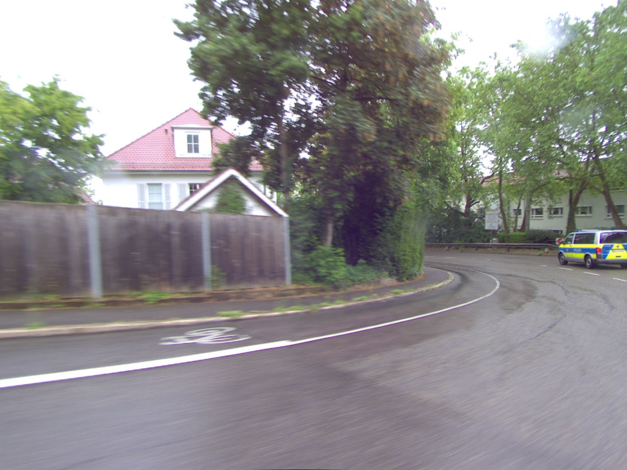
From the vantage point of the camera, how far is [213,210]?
8.98 m

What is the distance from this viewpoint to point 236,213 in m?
9.38

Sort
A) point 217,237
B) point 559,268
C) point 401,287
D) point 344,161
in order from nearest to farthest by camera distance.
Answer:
1. point 217,237
2. point 344,161
3. point 401,287
4. point 559,268

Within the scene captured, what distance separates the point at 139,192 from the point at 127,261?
51.3ft

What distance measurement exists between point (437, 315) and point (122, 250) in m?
6.74

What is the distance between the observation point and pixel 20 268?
7003 millimetres

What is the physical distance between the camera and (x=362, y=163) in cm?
1384

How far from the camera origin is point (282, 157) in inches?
446

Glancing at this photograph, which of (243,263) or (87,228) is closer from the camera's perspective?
(87,228)

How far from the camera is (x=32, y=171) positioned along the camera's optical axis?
46.6ft

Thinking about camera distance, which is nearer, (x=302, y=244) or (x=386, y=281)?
(x=302, y=244)

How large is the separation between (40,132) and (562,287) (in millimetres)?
19315

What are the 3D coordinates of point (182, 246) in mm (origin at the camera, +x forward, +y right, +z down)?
(8559, -2933, 253)

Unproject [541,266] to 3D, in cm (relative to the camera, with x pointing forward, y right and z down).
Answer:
(2174, 1265, 169)

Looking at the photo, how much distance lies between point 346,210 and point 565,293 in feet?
24.3

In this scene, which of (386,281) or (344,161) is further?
(386,281)

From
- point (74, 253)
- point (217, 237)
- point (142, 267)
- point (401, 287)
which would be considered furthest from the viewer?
point (401, 287)

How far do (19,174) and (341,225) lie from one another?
45.1ft

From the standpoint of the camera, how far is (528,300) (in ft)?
34.2

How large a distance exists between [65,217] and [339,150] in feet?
22.4

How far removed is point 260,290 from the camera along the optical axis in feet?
31.3

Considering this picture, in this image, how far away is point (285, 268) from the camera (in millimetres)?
10454

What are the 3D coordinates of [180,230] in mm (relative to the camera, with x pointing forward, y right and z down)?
(8519, -2971, -88)
